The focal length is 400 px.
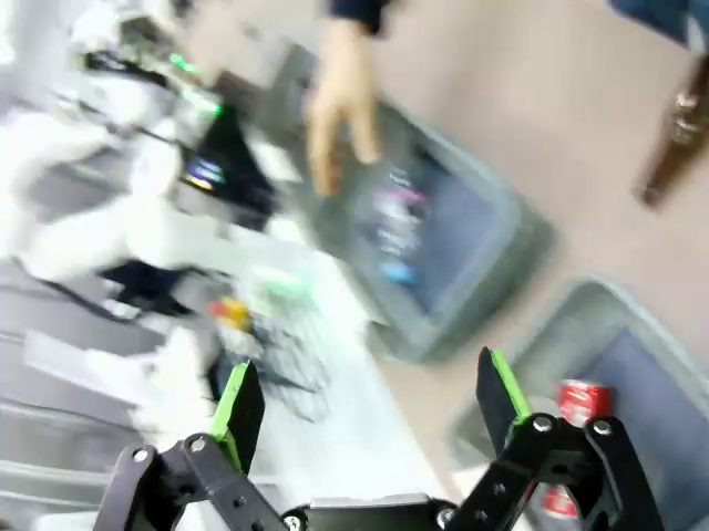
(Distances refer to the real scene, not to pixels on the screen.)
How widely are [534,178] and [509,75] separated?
16.5cm

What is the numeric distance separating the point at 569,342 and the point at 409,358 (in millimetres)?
162

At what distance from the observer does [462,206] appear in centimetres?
47.8

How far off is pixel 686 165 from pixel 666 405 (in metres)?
0.227

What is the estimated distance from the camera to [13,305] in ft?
9.485

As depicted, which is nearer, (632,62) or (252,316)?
(632,62)

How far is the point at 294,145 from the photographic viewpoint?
82.0cm

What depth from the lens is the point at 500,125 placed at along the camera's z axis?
46.5cm

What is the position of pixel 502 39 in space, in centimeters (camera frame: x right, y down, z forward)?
(20.5, -33.8, 48.7)

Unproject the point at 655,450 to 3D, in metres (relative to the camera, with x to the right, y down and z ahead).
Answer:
(0.256, 0.154, 0.257)

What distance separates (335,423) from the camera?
76.6 cm

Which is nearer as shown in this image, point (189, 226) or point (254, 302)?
point (189, 226)

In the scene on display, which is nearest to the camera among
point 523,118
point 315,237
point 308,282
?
point 523,118

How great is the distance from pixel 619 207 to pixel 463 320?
0.198 metres

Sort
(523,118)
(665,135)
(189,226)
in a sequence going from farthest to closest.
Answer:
(189,226)
(523,118)
(665,135)

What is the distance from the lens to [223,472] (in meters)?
0.087

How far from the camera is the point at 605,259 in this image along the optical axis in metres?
0.340

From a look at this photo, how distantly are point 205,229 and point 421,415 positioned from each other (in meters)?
0.609

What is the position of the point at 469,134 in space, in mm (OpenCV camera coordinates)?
(144, -184, 497)

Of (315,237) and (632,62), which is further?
(315,237)

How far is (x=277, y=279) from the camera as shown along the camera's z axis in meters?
0.959

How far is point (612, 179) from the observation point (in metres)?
0.348

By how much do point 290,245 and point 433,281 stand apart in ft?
1.884
